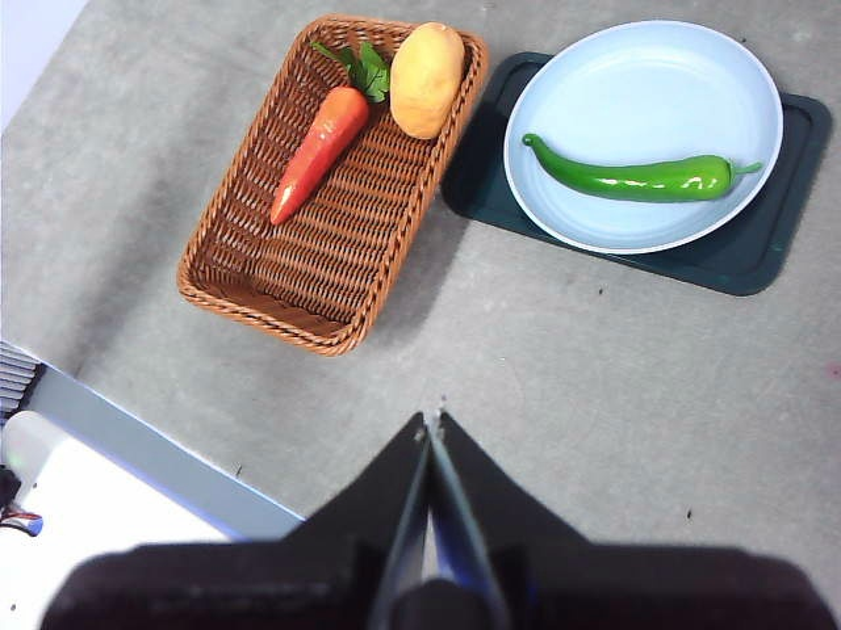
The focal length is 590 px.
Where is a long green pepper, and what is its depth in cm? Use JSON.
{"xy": [632, 176], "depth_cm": 43.4}
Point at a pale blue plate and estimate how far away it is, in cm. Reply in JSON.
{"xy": [605, 99], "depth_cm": 48.6}
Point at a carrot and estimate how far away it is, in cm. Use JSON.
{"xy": [321, 152], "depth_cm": 51.5}
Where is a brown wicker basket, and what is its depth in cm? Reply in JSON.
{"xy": [283, 269], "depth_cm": 52.4}
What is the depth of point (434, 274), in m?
0.498
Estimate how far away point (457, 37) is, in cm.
46.9
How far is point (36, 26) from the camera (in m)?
0.748
